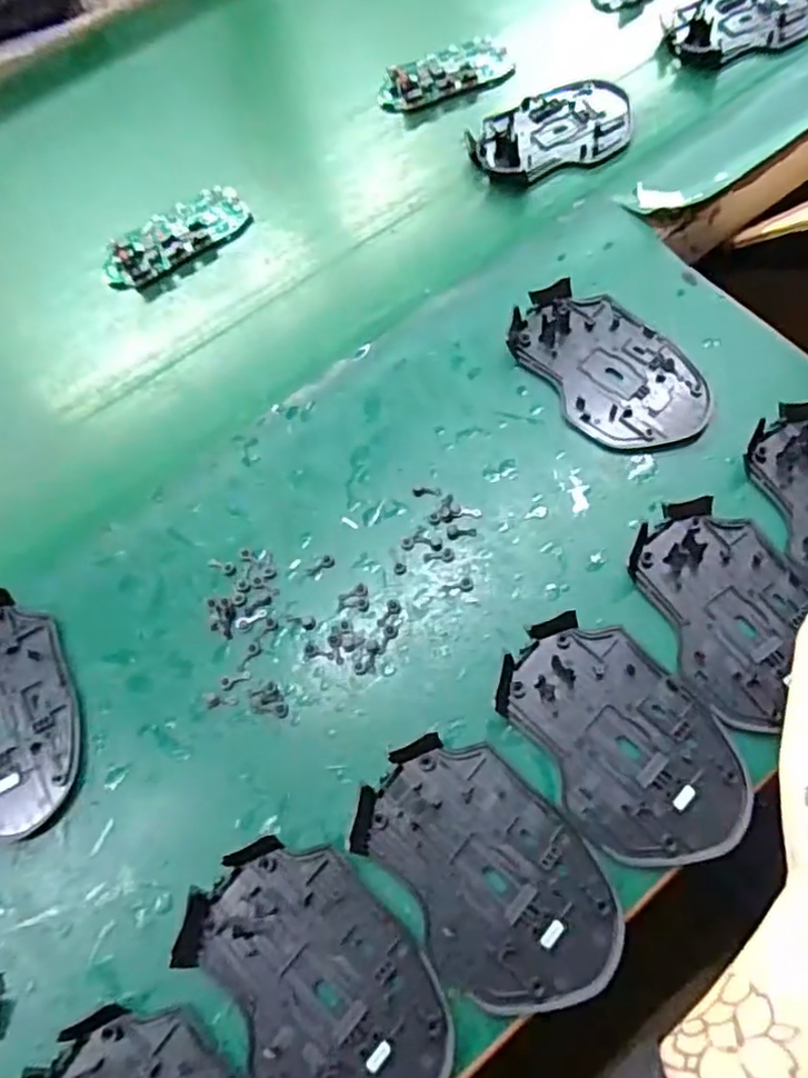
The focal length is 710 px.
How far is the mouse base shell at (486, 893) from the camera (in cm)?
28.7
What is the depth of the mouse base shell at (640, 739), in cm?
30.6
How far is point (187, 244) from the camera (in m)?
0.443
